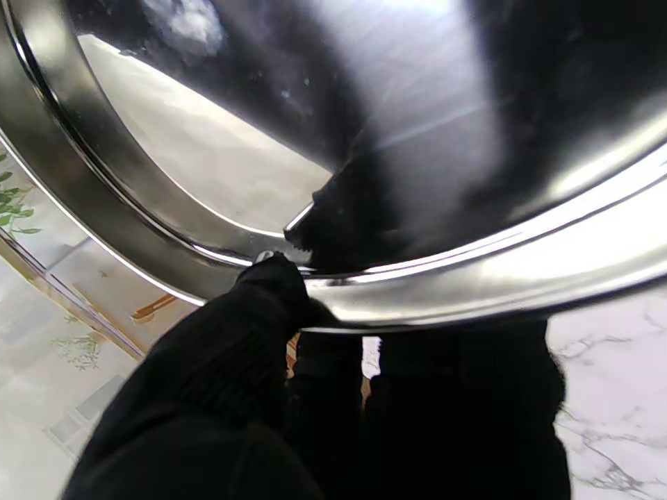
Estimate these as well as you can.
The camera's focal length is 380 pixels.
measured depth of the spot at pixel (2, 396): 61.8 cm.
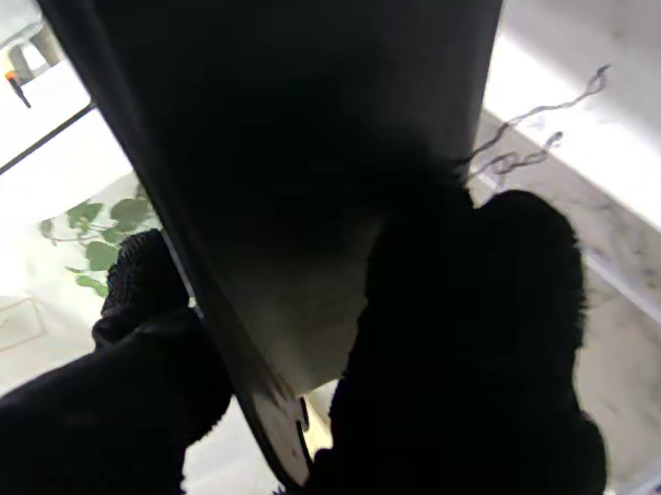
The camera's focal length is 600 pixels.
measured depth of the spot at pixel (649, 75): 27.0 cm.
